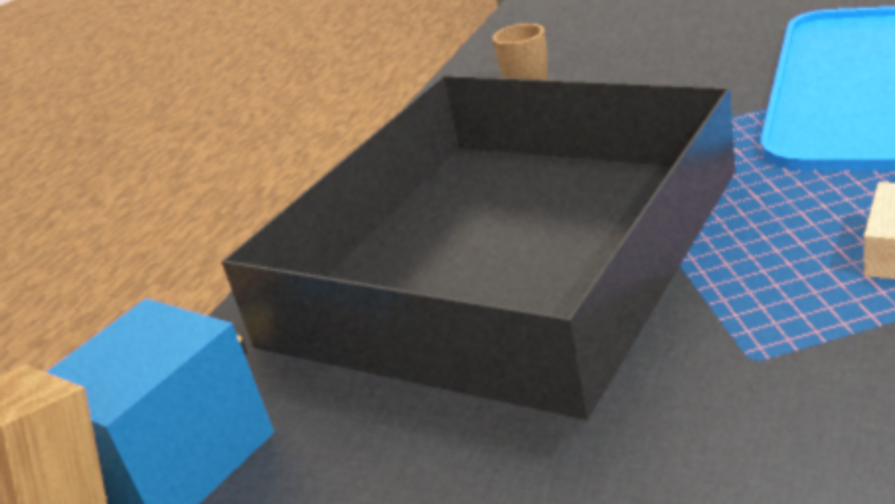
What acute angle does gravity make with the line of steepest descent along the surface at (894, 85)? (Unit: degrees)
90°
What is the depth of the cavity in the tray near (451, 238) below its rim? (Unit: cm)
7.2cm
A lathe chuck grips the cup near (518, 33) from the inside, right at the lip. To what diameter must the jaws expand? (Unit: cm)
4.4cm
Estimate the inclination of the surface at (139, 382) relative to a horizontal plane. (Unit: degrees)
1°
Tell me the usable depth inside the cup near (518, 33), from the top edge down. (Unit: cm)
6.0cm
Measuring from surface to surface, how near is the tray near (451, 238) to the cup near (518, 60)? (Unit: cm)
9.8cm
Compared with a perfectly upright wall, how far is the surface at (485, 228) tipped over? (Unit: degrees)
90°
